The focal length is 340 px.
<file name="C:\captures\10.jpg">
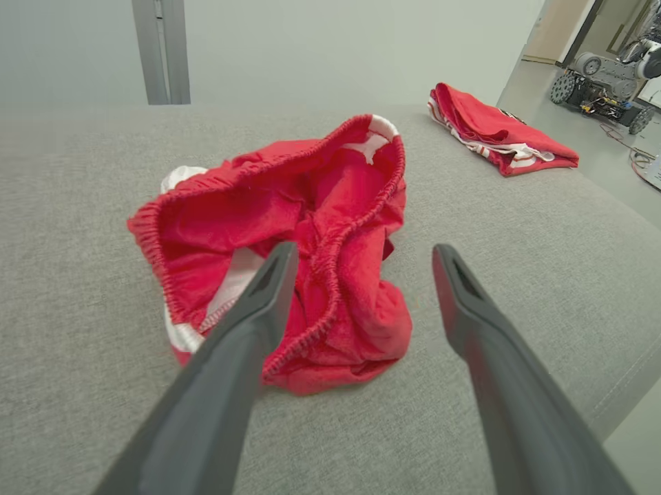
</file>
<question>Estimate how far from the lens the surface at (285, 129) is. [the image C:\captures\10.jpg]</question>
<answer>About 38.4 centimetres.</answer>
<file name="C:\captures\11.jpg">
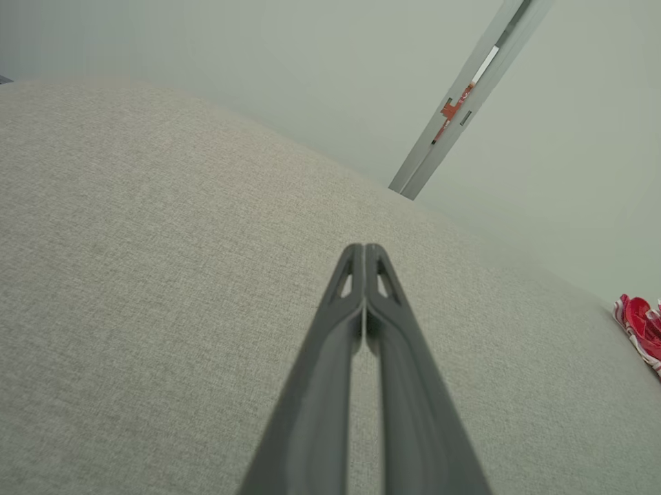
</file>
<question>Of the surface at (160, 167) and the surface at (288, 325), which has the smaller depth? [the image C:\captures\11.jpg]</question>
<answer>The surface at (288, 325).</answer>
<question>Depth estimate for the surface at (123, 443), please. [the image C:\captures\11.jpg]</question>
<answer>About 16.4 centimetres.</answer>
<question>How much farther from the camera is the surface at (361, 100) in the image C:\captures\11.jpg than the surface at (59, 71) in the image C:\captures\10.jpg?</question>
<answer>17.4 centimetres.</answer>
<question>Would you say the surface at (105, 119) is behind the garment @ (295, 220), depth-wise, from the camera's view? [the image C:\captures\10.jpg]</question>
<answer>Yes.</answer>
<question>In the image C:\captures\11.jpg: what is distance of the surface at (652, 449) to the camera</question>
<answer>About 31.4 centimetres.</answer>
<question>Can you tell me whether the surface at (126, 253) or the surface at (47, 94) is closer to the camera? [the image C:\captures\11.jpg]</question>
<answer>The surface at (126, 253).</answer>
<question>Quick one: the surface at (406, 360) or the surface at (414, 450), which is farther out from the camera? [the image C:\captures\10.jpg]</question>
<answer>The surface at (406, 360).</answer>
